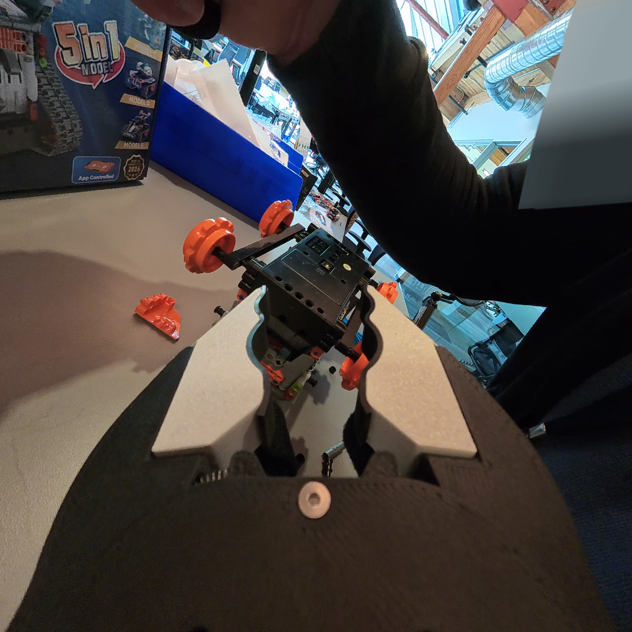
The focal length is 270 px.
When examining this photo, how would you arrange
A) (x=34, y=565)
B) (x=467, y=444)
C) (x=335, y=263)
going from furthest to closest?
(x=335, y=263)
(x=34, y=565)
(x=467, y=444)

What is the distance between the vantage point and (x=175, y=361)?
86 mm

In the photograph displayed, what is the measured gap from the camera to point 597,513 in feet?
0.57

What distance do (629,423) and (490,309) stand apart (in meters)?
4.44

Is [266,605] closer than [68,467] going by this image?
Yes

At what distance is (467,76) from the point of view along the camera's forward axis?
4616 millimetres

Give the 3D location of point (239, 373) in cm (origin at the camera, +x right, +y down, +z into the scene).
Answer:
(-2.3, 1.8, 8.1)

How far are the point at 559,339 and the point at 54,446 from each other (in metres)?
0.39

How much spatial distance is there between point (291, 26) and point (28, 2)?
6.61 inches

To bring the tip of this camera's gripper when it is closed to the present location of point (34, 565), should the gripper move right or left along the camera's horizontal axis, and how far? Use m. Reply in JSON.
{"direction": "left", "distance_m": 0.113}

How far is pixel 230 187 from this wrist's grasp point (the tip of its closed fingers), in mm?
350

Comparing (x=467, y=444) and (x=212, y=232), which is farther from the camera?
(x=212, y=232)

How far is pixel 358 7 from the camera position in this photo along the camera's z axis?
14.2 cm

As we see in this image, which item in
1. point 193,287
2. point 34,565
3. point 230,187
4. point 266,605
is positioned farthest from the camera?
point 230,187

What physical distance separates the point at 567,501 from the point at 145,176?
1.698 feet

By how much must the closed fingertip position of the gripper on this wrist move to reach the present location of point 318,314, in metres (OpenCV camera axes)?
(0.001, 0.015, 0.007)

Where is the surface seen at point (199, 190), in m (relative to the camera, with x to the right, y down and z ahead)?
(-0.183, -0.196, 0.415)

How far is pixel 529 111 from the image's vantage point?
3.52 m

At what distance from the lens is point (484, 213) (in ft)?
0.83

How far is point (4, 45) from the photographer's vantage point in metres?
0.16

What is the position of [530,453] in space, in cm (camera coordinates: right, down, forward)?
(4.9, 3.1, 6.0)

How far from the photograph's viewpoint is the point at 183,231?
318 millimetres

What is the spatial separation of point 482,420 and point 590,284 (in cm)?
28.1

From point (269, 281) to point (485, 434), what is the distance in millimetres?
128

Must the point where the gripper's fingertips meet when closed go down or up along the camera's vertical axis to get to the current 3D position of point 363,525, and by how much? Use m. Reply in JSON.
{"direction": "down", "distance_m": 0.052}

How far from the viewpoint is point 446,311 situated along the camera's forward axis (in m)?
4.36

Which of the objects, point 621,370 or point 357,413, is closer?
point 357,413
